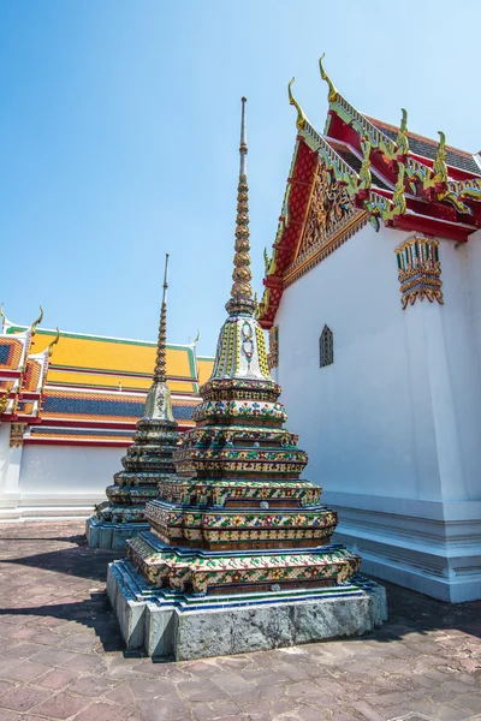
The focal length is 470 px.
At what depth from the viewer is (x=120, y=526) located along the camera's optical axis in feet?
25.8

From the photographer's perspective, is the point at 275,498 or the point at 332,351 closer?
the point at 275,498

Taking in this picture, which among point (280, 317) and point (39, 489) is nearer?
point (280, 317)

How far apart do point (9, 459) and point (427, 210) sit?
12.3m

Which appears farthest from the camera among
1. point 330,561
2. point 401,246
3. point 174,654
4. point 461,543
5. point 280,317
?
point 280,317

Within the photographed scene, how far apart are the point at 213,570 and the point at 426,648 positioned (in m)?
1.65

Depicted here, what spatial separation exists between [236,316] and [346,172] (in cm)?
348

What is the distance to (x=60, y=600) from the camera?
464 cm

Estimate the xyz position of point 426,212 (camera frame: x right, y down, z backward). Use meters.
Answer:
(2.39, -1.91, -6.04)

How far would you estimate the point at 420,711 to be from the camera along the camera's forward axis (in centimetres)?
249

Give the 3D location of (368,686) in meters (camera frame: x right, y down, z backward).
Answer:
(0.75, 1.92, -2.76)

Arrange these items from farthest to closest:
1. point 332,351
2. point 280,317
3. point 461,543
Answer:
1. point 280,317
2. point 332,351
3. point 461,543

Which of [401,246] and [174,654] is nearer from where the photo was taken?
[174,654]

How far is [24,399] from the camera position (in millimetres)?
13711

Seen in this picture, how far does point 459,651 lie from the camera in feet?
11.1

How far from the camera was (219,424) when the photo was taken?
4.42 meters

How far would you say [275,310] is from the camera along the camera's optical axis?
1009 cm

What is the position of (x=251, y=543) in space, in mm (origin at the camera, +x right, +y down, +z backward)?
(91, 1459, -3738)

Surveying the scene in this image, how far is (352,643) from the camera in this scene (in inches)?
135

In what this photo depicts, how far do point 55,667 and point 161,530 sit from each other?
4.35 feet

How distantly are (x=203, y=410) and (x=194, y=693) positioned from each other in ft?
7.72

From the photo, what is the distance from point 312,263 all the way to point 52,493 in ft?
33.5

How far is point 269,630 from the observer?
332 cm
